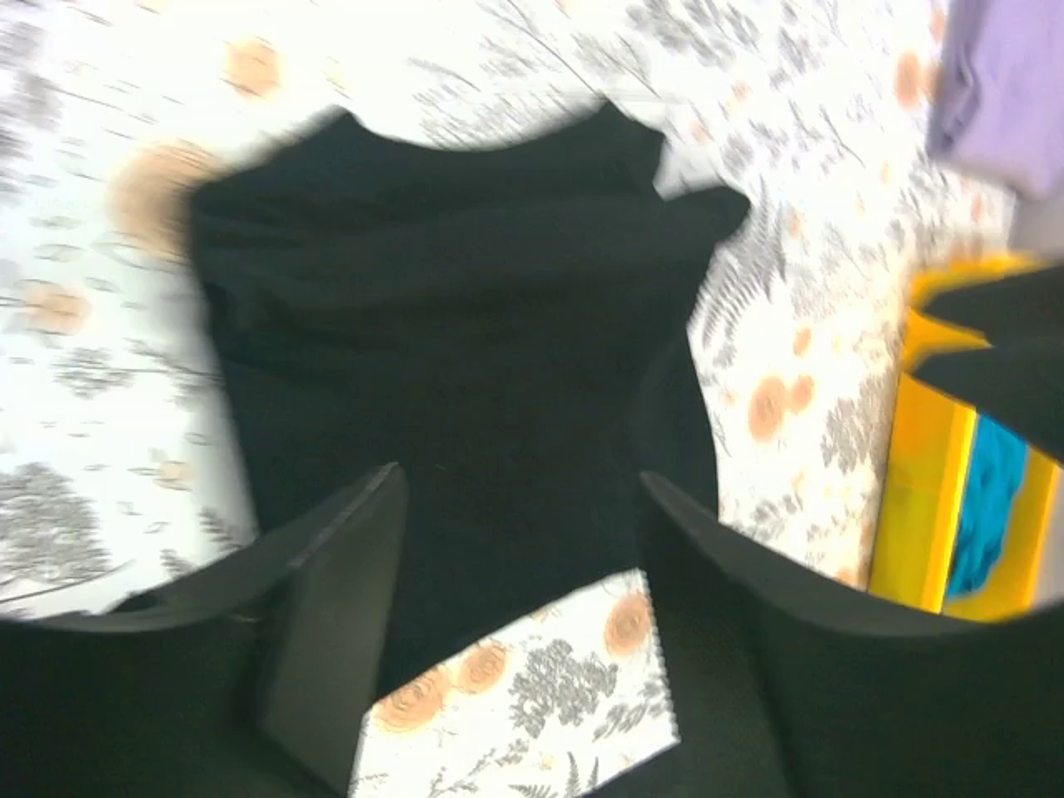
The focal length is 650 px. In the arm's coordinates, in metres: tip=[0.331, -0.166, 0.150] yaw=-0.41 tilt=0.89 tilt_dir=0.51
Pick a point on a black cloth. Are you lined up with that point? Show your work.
Black cloth: at (463, 316)
Where the gripper would land if lowered vertically: (317, 396)
Error right in the image ~ 0.057 m
Error up in the image ~ 0.029 m
Image right, in the arm's axes = (cos(yaw), sin(yaw)) = (cos(-0.41), sin(-0.41)) = (0.917, -0.399)
Image up, in the arm's axes = (-sin(yaw), cos(yaw)) = (0.399, 0.917)
Move = error right * image right + error up * image up = 0.057 * (0.917, -0.399) + 0.029 * (0.399, 0.917) = (0.064, 0.004) m
Target = tip + move = (0.331, -0.166) + (0.064, 0.004) = (0.395, -0.162) m
Distance to move = sqrt(0.064**2 + 0.004**2) = 0.064 m
Lined up (within 0.02 m)? 0.064 >= 0.02, so no
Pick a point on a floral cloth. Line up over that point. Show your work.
Floral cloth: at (792, 100)
Where the gripper would land if lowered vertically: (317, 396)
Error right in the image ~ 0.305 m
Error up in the image ~ 0.150 m
Image right, in the arm's axes = (cos(yaw), sin(yaw)) = (cos(-0.41), sin(-0.41)) = (0.917, -0.399)
Image up, in the arm's axes = (-sin(yaw), cos(yaw)) = (0.399, 0.917)
Move = error right * image right + error up * image up = 0.305 * (0.917, -0.399) + 0.150 * (0.399, 0.917) = (0.340, 0.016) m
Target = tip + move = (0.331, -0.166) + (0.340, 0.016) = (0.671, -0.150) m
Distance to move = sqrt(0.340**2 + 0.016**2) = 0.340 m
Lined up to begin with (within 0.02 m)? 0.340 >= 0.02, so no
